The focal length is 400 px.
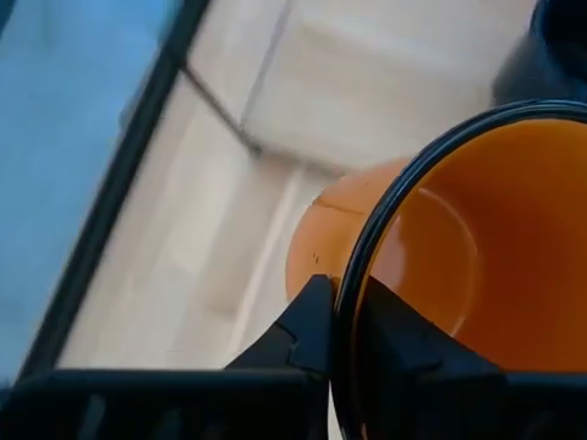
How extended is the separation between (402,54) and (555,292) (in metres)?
0.26

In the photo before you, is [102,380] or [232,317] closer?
[102,380]

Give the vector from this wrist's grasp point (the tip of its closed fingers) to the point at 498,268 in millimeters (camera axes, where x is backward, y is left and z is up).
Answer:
(-37, -64, 2)

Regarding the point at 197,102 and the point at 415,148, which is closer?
the point at 415,148

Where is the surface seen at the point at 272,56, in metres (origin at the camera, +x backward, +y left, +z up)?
(-0.346, 0.018, 0.142)

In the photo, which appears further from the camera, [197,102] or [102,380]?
[197,102]

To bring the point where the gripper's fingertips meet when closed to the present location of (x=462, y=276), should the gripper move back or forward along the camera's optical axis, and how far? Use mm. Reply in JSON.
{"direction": "forward", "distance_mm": 43}

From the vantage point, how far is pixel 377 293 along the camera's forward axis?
8.9 centimetres

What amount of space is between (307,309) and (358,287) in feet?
0.04

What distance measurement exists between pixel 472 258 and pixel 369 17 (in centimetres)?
26.8

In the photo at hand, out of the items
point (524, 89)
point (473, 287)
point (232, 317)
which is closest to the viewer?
point (473, 287)

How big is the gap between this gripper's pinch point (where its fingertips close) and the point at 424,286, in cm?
5.7

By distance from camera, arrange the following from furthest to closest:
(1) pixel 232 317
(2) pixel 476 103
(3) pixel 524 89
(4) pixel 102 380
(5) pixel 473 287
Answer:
(1) pixel 232 317, (2) pixel 476 103, (3) pixel 524 89, (5) pixel 473 287, (4) pixel 102 380

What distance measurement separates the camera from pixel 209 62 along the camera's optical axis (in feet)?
1.29

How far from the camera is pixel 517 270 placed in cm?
14.1

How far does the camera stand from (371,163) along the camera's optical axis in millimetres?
323

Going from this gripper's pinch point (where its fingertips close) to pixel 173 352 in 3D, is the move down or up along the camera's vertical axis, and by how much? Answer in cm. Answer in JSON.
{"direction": "down", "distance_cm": 10.0}

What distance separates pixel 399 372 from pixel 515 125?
0.210 ft

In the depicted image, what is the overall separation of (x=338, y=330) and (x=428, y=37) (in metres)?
0.32

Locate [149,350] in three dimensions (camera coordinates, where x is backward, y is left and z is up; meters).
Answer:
(-0.362, 0.130, -0.119)

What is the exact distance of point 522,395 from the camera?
0.115ft

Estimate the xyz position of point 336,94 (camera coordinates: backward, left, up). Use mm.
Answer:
(-335, -37, 106)

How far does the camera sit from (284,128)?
337 mm

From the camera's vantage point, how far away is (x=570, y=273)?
0.13 m

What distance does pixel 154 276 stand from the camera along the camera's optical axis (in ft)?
1.23

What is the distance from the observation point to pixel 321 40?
0.34 meters

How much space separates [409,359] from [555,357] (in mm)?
97
